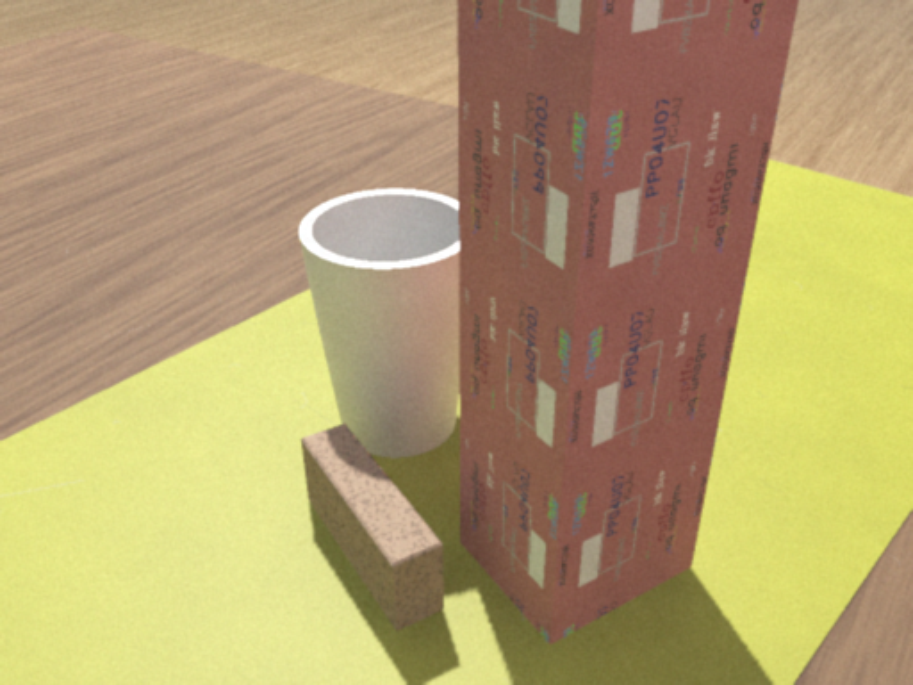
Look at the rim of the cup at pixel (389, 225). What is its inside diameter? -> Roughly 5.5 cm.
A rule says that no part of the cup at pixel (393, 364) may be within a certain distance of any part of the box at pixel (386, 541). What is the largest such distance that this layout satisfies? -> Roughly 1.5 cm.
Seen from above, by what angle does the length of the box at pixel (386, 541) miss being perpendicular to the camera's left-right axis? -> Roughly 31 deg.
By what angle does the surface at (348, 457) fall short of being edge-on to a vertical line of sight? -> Roughly 90 deg.
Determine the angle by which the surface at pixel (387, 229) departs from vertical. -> Roughly 5 deg.
